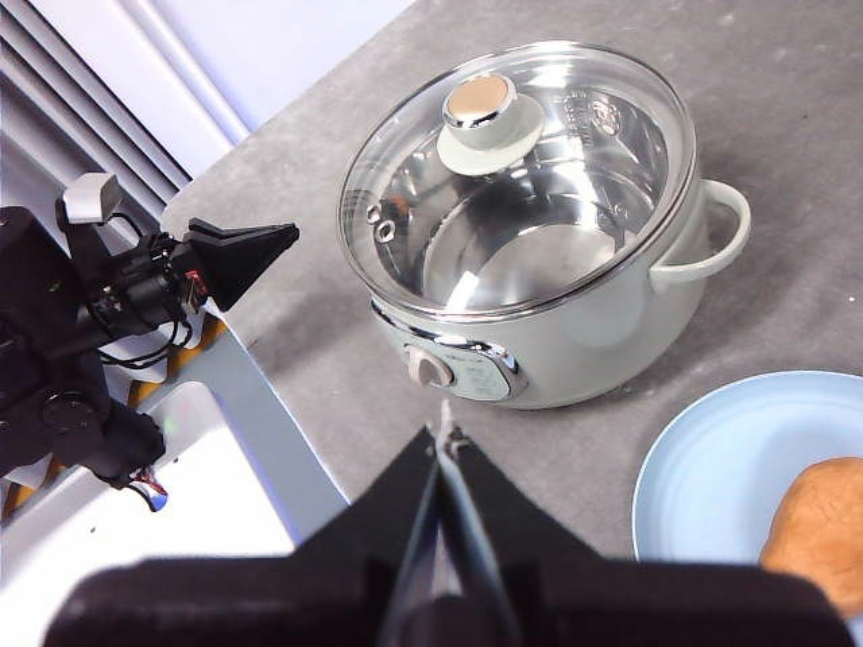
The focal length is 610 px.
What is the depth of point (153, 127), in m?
1.329
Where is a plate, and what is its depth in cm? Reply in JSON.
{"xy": [720, 468], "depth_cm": 37.9}
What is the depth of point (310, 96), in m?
0.817
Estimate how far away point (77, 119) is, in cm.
125.6
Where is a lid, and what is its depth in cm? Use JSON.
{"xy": [519, 225], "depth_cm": 51.8}
